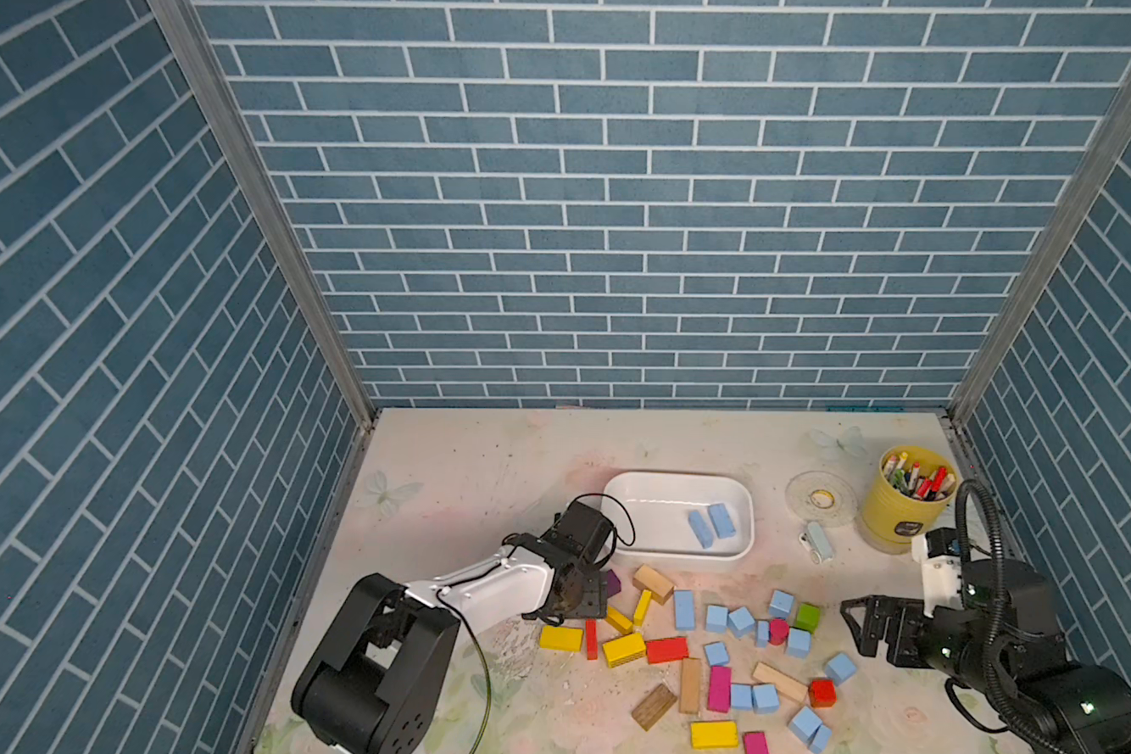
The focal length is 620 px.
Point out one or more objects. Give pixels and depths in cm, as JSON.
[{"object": "yellow block", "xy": [704, 734], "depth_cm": 84.2}, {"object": "tan slanted wooden block", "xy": [788, 685], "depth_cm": 88.4}, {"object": "magenta upright block", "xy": [719, 679], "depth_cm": 89.0}, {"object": "blue small block", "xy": [821, 735], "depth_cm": 82.6}, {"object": "blue upright long block", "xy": [683, 600], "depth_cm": 96.6}, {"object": "clear tape roll", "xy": [821, 498], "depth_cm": 111.0}]
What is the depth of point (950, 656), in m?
0.60
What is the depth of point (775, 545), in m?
1.04
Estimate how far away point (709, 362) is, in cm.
118.0
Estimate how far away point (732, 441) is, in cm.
120.1
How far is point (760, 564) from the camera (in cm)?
101.3
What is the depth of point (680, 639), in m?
0.93
